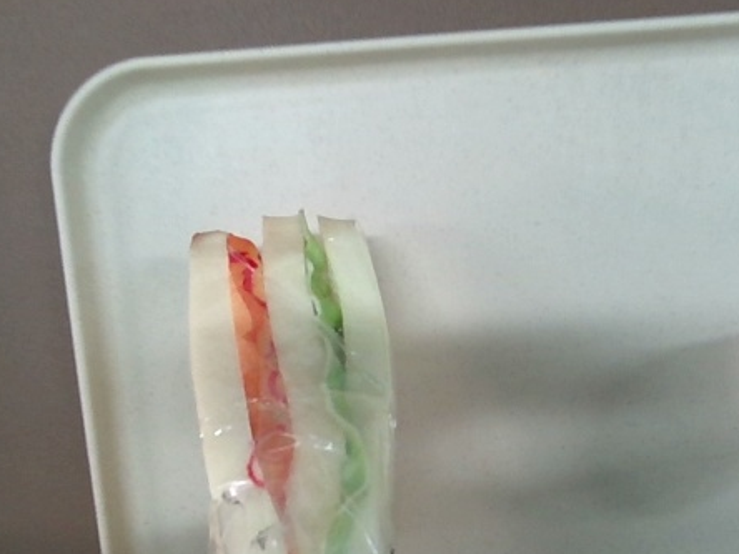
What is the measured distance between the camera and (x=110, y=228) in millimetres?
215

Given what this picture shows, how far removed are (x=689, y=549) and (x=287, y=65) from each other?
217mm

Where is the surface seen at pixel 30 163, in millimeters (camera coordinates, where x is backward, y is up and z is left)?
(-219, 38, 115)

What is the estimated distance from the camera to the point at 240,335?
13.8cm

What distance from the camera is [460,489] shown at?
22.1 cm

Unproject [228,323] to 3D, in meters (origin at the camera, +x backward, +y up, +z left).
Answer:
(-0.139, -0.010, 0.031)

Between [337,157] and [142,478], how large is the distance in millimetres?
129

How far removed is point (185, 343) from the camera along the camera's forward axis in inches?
8.51

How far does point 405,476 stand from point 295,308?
4.05 inches

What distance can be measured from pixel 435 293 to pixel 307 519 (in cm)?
11.3

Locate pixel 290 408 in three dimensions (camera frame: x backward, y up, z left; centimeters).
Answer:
(-12.9, -2.7, 1.6)

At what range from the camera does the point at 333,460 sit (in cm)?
12.6

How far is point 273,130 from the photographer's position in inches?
8.44

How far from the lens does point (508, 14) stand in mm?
217

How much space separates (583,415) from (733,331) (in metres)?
0.058

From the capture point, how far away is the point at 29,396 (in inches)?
8.78

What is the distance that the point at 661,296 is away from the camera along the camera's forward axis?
0.720 feet
